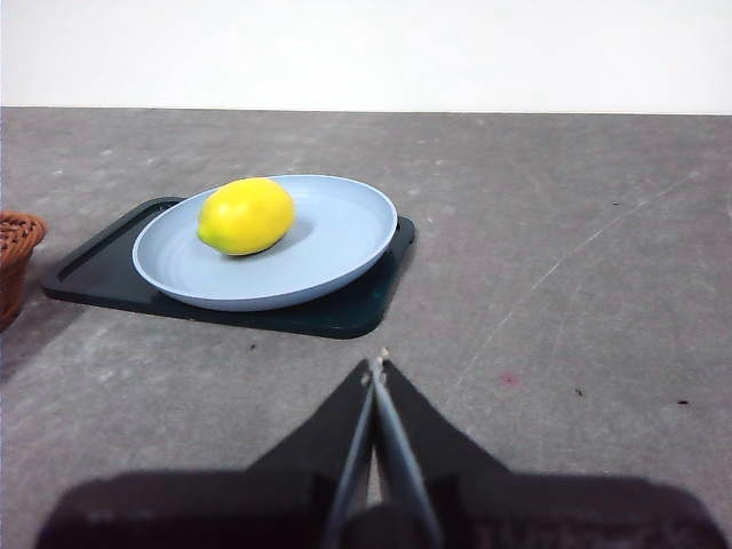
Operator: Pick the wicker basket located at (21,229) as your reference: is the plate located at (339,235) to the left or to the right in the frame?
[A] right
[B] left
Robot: [A]
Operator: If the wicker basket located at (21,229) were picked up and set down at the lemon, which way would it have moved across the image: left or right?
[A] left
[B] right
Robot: [B]
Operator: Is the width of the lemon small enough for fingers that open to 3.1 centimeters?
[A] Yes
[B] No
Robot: [B]
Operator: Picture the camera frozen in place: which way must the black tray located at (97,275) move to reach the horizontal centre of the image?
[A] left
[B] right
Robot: [B]
